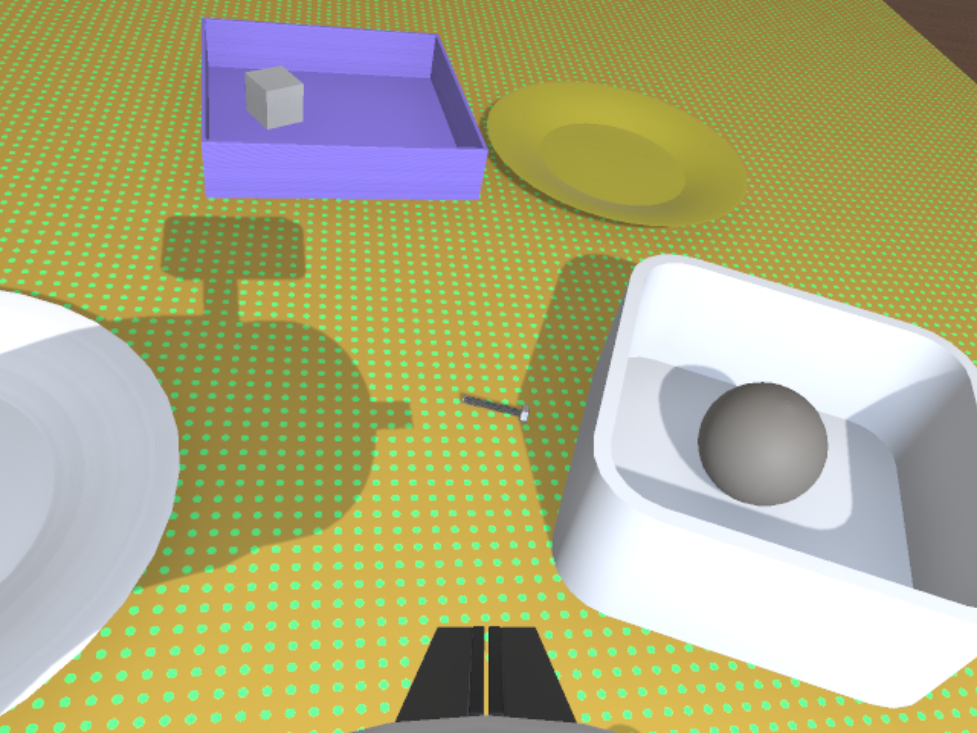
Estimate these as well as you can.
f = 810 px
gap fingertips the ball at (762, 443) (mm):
234
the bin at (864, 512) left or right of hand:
right
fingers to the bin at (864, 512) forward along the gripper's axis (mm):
244
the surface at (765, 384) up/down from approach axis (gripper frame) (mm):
up 12
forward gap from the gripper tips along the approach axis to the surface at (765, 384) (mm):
226
